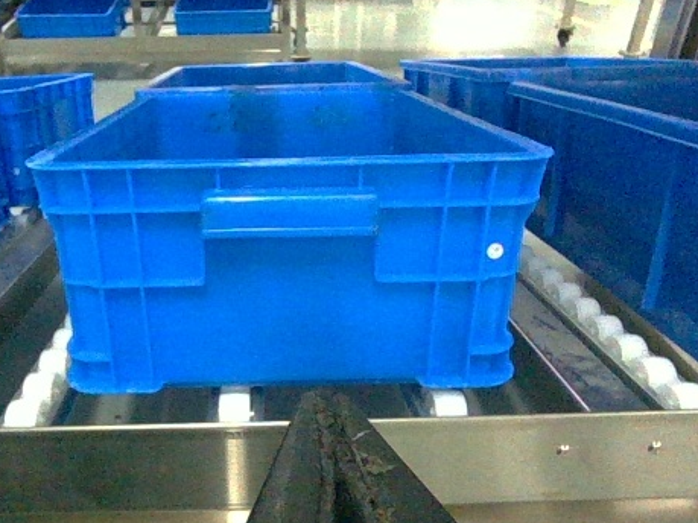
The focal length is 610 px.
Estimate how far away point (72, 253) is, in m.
0.385
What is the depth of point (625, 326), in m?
0.566
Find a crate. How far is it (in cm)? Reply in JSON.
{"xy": [286, 234], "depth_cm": 36.2}
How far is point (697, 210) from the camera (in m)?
0.446
